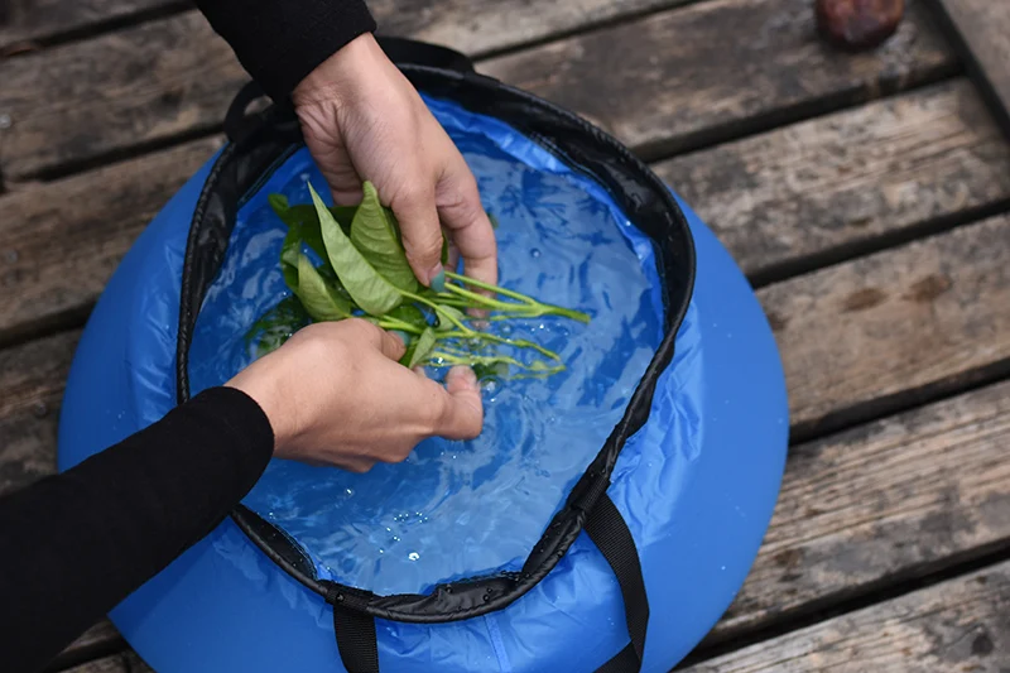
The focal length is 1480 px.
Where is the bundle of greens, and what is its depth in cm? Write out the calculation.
Position in the image: (394, 293)
Edge pixels: (283, 248), (563, 364)
Size in the image = √((563 − 283)² + (364 − 248)²) = 303 px
Actual size ≈ 18.7 cm
Distance = focal length × actual size ÷ size in the image = 1480 × 18.7 ÷ 303 = 91.3 cm
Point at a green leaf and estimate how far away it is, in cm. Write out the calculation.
Position in the image: (355, 267)
Edge pixels: (308, 186), (385, 312)
Size in the image = √((385 − 308)² + (312 − 186)²) = 148 px
Actual size ≈ 8.7 cm
Distance = focal length × actual size ÷ size in the image = 1480 × 8.7 ÷ 148 = 87.0 cm
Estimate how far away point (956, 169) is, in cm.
106.3
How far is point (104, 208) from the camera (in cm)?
105.9
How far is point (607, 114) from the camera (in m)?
1.084
